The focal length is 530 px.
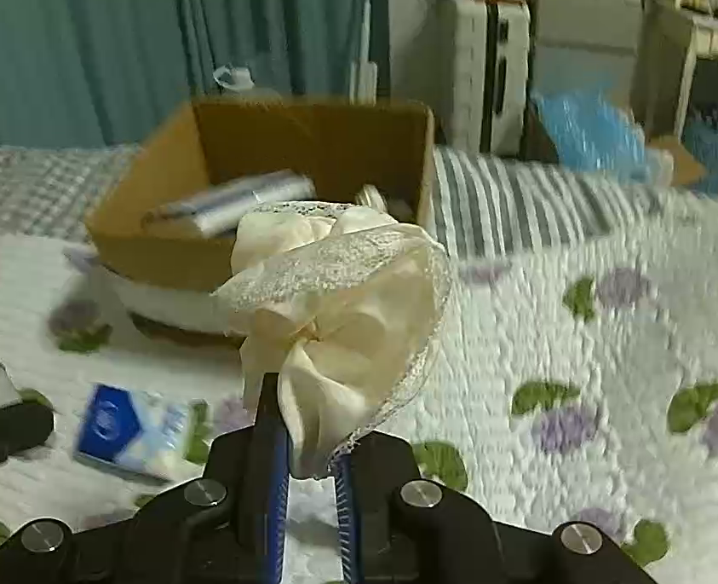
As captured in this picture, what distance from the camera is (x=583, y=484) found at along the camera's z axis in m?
0.296

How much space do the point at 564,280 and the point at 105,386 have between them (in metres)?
0.363

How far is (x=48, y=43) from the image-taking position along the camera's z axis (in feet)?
3.989

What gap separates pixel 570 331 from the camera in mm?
381

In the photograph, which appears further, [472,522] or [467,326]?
[467,326]

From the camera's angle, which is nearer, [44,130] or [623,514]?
[623,514]

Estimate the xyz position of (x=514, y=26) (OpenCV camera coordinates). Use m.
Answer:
(0.533, -0.861, 1.532)

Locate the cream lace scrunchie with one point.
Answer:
(341,318)

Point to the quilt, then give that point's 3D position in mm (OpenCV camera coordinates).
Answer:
(694, 365), at (230, 53, 303)

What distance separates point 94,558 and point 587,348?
0.371 meters

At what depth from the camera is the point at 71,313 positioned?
41.2cm

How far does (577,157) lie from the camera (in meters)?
1.418

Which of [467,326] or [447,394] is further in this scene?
[467,326]

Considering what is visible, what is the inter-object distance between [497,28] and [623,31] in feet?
1.572

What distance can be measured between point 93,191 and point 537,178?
50.4cm

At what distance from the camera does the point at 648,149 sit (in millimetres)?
1400

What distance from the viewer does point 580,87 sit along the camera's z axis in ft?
5.430

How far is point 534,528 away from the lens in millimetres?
284

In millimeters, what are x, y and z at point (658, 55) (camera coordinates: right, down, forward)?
(1223, -900, 1694)
